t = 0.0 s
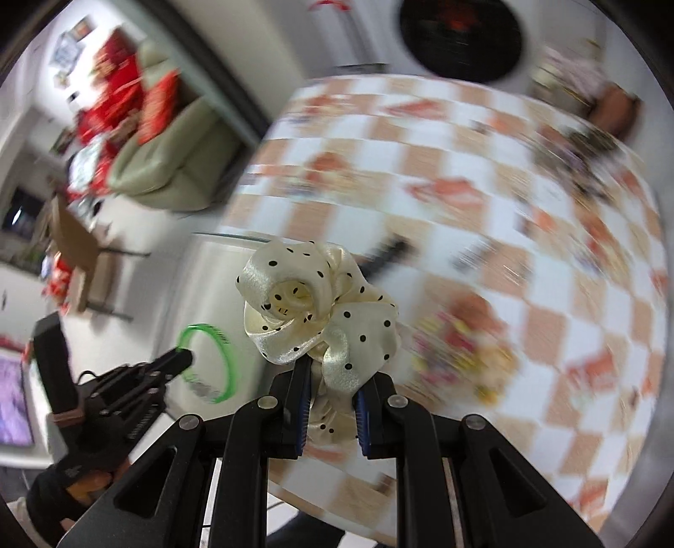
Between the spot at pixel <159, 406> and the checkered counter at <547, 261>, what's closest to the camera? spot at pixel <159, 406>
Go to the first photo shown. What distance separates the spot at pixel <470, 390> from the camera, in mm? 233
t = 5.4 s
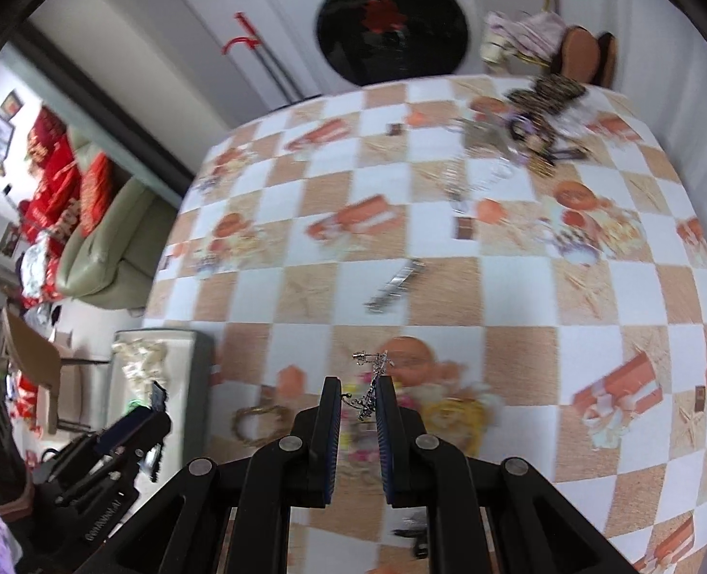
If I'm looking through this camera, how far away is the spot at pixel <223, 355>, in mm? 298
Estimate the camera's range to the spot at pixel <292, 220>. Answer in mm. 338
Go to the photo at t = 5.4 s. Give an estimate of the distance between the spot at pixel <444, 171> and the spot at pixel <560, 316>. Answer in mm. 189
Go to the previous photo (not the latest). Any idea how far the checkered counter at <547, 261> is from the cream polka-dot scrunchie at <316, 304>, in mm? 300
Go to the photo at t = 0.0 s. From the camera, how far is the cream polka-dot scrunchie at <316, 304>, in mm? 99
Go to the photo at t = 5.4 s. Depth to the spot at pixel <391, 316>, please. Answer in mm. 252
